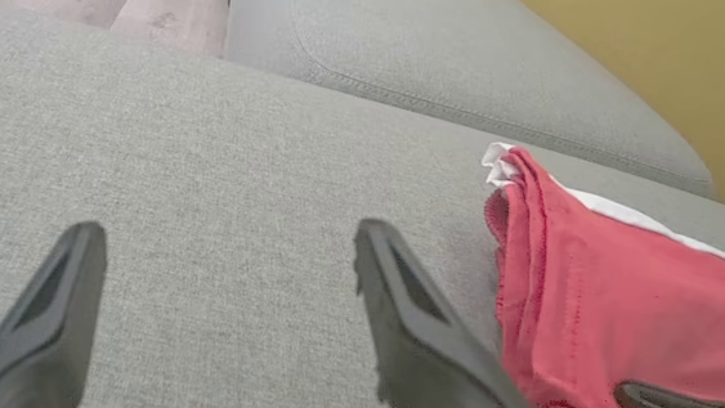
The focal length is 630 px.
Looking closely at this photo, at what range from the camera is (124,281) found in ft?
0.749

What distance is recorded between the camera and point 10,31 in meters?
0.372

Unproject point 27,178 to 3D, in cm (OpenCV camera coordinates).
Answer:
(-14.4, -1.1, 25.1)

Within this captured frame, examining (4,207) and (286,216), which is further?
(286,216)

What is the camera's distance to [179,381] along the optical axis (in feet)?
0.676

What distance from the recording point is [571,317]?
0.253 metres

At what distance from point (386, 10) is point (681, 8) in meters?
0.494

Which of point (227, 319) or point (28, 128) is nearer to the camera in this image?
point (227, 319)

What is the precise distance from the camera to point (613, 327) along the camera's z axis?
25.3 centimetres

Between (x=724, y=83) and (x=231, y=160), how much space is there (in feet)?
2.692

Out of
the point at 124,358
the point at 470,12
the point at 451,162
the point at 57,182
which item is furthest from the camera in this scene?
the point at 470,12

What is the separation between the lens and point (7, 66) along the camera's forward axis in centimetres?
32.5

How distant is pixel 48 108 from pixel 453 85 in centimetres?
49.8

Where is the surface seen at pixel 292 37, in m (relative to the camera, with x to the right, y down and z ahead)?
(-0.080, -0.194, 0.728)

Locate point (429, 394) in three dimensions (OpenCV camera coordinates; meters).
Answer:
(0.008, 0.024, 0.083)

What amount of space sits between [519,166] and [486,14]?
754 millimetres

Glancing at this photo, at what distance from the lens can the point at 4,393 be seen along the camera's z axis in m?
0.065

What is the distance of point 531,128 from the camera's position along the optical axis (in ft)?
2.406

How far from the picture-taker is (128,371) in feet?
0.659

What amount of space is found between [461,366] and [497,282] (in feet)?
0.826

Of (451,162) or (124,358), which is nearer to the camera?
(124,358)

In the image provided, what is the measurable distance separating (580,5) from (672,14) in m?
0.257

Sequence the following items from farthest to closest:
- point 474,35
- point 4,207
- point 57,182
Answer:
point 474,35
point 57,182
point 4,207
